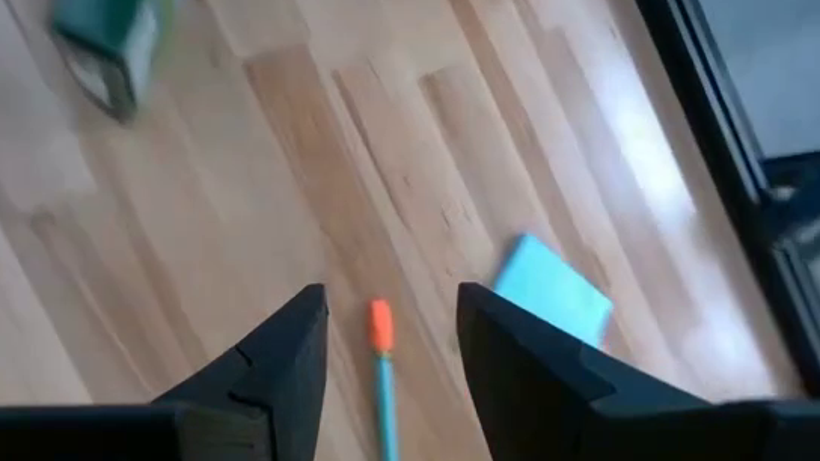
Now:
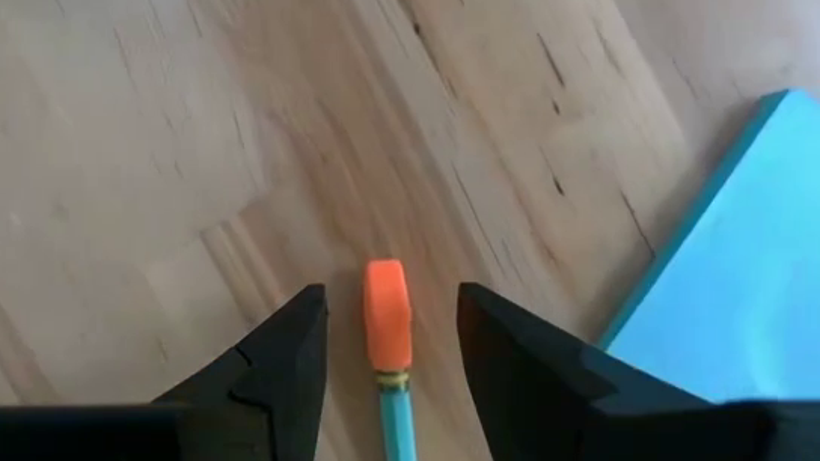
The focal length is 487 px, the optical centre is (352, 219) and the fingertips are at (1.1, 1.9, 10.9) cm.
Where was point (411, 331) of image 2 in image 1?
[387, 332]
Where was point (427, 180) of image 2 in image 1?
[393, 263]
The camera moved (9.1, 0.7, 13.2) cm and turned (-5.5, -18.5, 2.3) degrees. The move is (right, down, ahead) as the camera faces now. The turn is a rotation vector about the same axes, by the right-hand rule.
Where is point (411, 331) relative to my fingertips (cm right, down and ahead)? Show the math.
Same point in image 1: (387, 332)
Lens distortion: small
Without the rotation = (387, 332) rotated by (5.5, 18.5, -2.3) degrees = (557, 285)
Disparity in x = 557 - 411 = 146 px
Pixels from centre = 557 - 352 = 205 px
Depth = (focal length * move right - pixels from centre * move ahead) / disparity = (487 * 9.1 - 205 * 13.2) / 146 = (4431.7 - 2706) / 146 = 1725.7 / 146 = 11.8 cm
Right of the camera = (x - centre x) * depth / focal length = (411 - 352) * 11.8 / 487 = 1.4 cm
Down from the camera = (y - centre y) * depth / focal length = (331 - 219) * 11.8 / 487 = 2.7 cm
Offset = (right, down, depth) - fingertips = (1.4, 2.7, 11.8) - (1.1, 1.9, 10.9) = (0.3, 0.8, 0.9) cm
Between the fingers? maybe
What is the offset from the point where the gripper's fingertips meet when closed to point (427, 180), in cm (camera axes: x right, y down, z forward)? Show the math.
Same point in image 1: (393, 263)
Lens distortion: small
Without the rotation = (393, 263) rotated by (5.5, 18.5, -2.3) degrees = (562, 212)
Disparity in x = 562 - 427 = 135 px
Pixels from centre = 562 - 352 = 210 px
Depth = (focal length * move right - pixels from centre * move ahead) / disparity = (487 * 9.1 - 210 * 13.2) / 135 = (4431.7 - 2772) / 135 = 1659.7 / 135 = 12.3 cm
Right of the camera = (x - centre x) * depth / focal length = (427 - 352) * 12.3 / 487 = 1.9 cm
Down from the camera = (y - centre y) * depth / focal length = (180 - 219) * 12.3 / 487 = -1.0 cm
Offset = (right, down, depth) - fingertips = (1.9, -1.0, 12.3) - (1.1, 1.9, 10.9) = (0.8, -2.9, 1.4) cm
Between the fingers? no
